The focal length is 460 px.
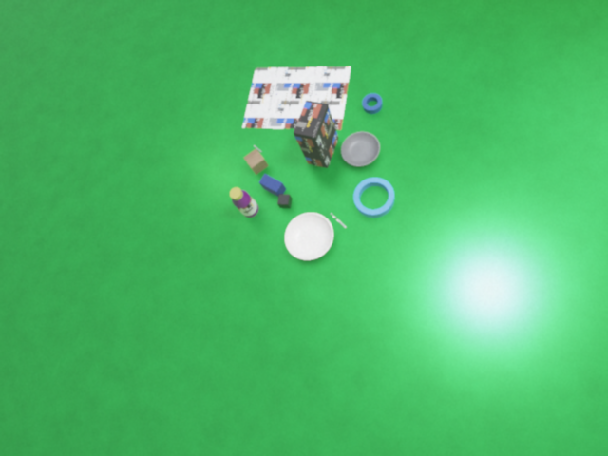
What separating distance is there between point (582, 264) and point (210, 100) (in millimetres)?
1100

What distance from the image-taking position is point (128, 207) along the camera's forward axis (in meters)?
1.353

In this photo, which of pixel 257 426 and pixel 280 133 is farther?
pixel 280 133

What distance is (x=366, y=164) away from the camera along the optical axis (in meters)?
1.200

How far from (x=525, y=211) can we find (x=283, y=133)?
0.669 metres

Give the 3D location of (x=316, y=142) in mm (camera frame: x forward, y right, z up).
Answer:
(1114, 31, 209)

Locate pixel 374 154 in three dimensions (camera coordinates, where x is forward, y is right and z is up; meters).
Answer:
(1.216, 0.188, 0.195)

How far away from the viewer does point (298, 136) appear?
1119 millimetres

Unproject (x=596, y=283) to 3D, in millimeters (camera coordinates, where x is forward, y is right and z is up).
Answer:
(1003, 639, -122)

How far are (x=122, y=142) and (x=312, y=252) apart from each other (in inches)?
28.67

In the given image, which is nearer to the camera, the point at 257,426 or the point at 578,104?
the point at 257,426

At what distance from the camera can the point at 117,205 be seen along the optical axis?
1364mm

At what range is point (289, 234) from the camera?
118.6 centimetres

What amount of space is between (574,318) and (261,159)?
0.840 meters

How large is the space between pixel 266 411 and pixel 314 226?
18.31 inches

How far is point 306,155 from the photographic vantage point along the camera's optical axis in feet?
3.974

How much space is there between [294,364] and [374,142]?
1.986ft

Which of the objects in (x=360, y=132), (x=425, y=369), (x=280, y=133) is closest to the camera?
(x=425, y=369)

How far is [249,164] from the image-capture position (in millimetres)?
1255

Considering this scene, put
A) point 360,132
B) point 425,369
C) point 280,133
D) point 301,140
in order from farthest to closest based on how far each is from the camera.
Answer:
point 280,133, point 360,132, point 301,140, point 425,369

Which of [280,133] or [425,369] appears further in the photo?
[280,133]

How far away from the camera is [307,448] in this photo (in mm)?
1026

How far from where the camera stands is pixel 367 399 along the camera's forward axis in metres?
1.032
